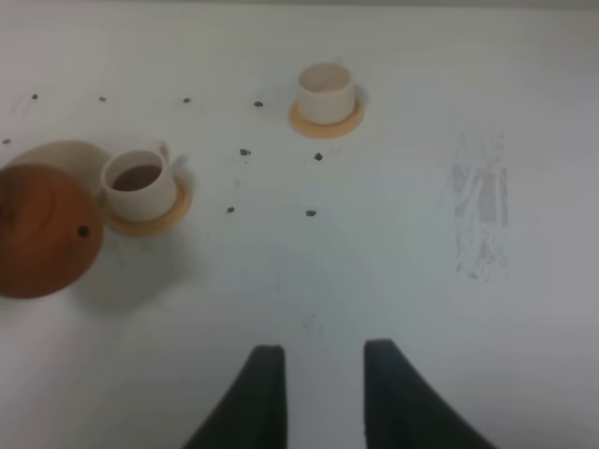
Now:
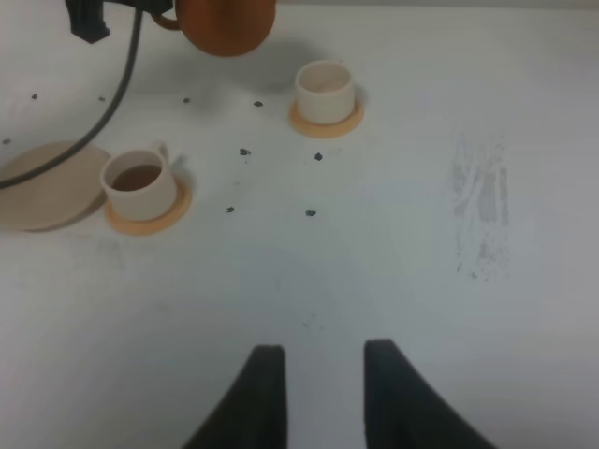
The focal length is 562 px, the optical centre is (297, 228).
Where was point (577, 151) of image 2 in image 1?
[577, 151]
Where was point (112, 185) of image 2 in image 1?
[112, 186]
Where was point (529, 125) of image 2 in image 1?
[528, 126]
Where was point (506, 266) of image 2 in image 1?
[506, 266]
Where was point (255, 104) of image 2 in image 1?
[255, 104]
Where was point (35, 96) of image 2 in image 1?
[35, 97]
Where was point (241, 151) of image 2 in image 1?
[242, 151]
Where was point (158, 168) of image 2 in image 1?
[158, 169]
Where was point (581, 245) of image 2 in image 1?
[581, 246]
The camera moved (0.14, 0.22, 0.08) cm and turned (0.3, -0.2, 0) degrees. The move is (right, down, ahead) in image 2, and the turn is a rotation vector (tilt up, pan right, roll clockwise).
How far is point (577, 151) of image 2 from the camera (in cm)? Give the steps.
In image 1: (577, 151)
Lens distortion: small
Without the rotation = (577, 151) rotated by (-0.3, 0.2, 0) degrees = (579, 154)
Disparity in y = 154 − 151 = 3 px, too small to triangulate
Depth by eye ≈ 44.1 cm
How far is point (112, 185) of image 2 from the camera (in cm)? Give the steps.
In image 1: (112, 186)
Lens distortion: small
Without the rotation = (112, 186) rotated by (-0.3, 0.2, 0) degrees = (114, 189)
Disparity in y = 189 − 185 = 4 px, too small to triangulate
Depth by eye ≈ 42.0 cm
